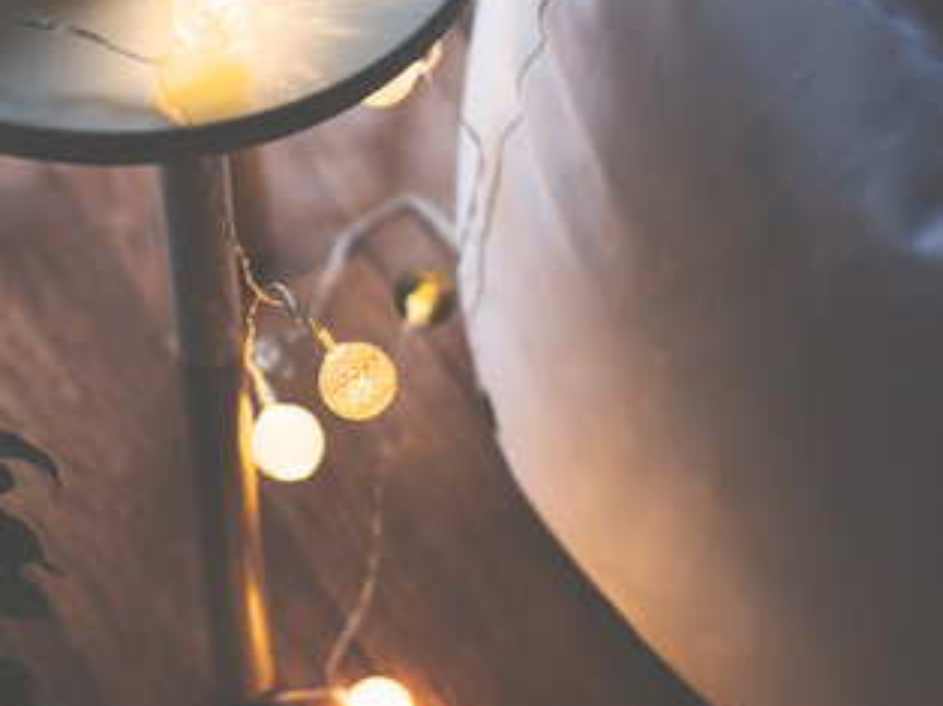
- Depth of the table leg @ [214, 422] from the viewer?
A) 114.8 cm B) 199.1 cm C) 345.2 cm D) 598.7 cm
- A
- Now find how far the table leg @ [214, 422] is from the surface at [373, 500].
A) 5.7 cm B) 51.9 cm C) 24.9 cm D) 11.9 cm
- C
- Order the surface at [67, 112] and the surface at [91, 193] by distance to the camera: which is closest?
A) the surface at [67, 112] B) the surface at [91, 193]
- A
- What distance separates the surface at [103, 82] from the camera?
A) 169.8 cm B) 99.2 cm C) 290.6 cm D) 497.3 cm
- B
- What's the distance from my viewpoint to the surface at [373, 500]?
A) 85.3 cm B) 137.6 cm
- B
